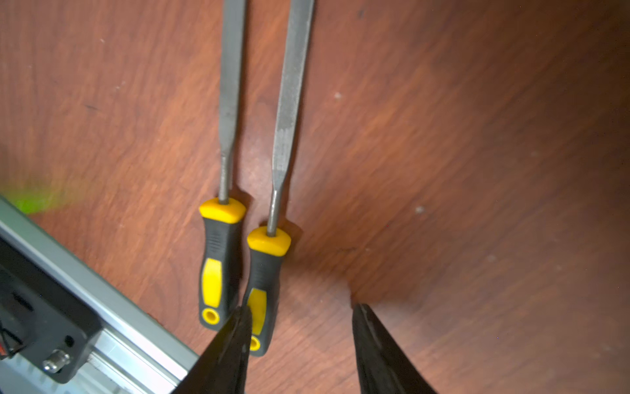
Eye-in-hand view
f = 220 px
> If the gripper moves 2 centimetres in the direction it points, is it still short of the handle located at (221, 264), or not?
Nope
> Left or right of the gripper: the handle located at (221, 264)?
I'd say left.
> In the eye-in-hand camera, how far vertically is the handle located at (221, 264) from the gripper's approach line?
Should be 2.2 centimetres up.
